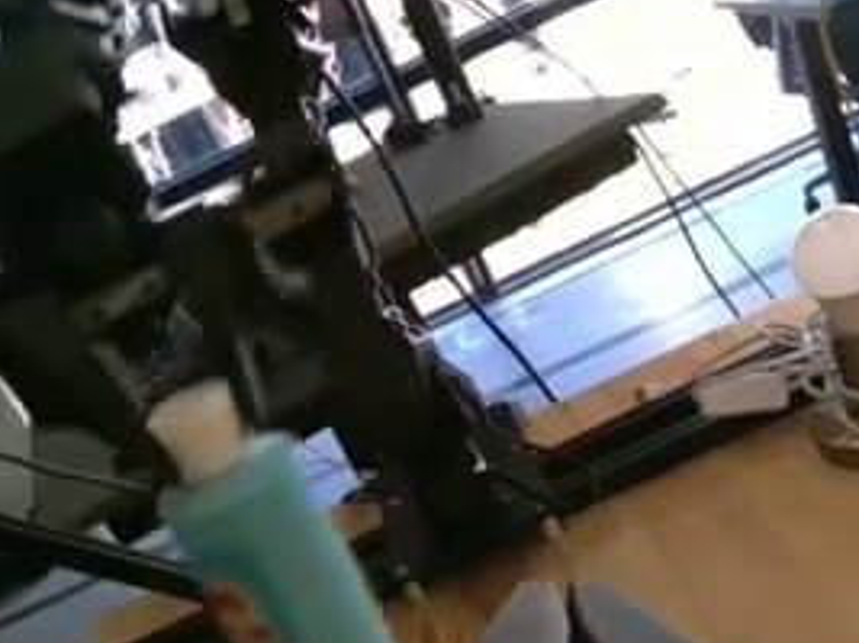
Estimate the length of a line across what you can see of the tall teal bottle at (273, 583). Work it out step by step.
Physical size ~ 5.1 cm
Opposite edges: (212, 615), (346, 546)
Apparent size = sqrt((346 - 212)**2 + (615 - 546)**2) = 151 px
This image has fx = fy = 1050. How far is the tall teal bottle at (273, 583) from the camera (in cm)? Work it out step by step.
Distance = focal length * physical size / apparent size = 1050 * 5.1 / 151 = 35.5 cm
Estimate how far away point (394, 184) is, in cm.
128.6
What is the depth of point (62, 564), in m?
0.715
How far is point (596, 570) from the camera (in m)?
0.675
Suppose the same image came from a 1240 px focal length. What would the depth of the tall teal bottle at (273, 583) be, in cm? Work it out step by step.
Distance = focal length * physical size / apparent size = 1240 * 5.1 / 151 = 41.9 cm
